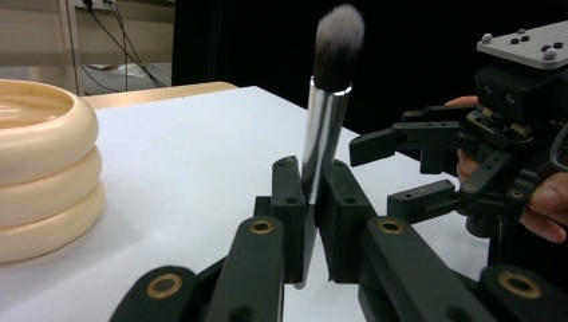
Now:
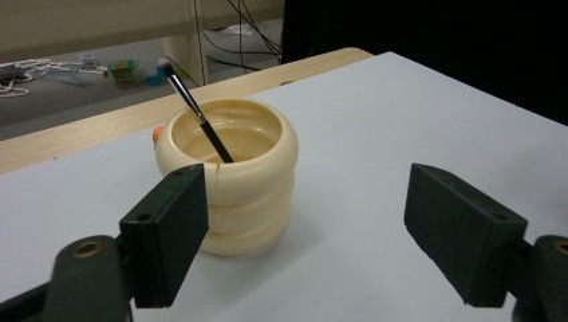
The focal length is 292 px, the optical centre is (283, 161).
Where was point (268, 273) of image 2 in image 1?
[54, 277]
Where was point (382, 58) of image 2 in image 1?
[246, 90]
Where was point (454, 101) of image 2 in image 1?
[303, 125]
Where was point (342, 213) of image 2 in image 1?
[168, 214]
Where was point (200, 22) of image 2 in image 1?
[77, 55]
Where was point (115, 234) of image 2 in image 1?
out of view
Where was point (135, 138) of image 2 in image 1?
out of view
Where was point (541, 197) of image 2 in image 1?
hidden
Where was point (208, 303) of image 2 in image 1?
out of view
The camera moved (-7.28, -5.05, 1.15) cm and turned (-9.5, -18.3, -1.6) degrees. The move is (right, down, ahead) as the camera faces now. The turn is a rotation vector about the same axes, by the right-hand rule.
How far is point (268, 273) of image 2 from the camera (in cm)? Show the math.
Same point in image 1: (54, 277)
Lens distortion: small
With the camera's turn undone = (54, 277) rotated by (9.5, 18.3, 1.6) degrees = (182, 206)
Disparity in x = 182 − 268 = -86 px
Pixels from centre = 182 − 283 = -101 px
Depth = (focal length × move right − pixels from centre × move ahead) ÷ disparity = (292 × (-7.28) − (-101) × 1.15) ÷ (-86) = (-2125.76 − (-116.15)) ÷ (-86) = -2009.61 ÷ (-86) = 23.4 cm
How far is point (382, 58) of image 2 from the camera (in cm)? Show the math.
Same point in image 1: (246, 90)
Lens distortion: small
With the camera's turn undone = (246, 90) rotated by (9.5, 18.3, 1.6) degrees = (344, 35)
Disparity in x = 344 − 382 = -38 px
Pixels from centre = 344 − 283 = 61 px
Depth = (focal length × move right − pixels from centre × move ahead) ÷ disparity = (292 × (-7.28) − 61 × 1.15) ÷ (-38) = (-2125.76 − 70.15) ÷ (-38) = -2195.91 ÷ (-38) = 57.8 cm
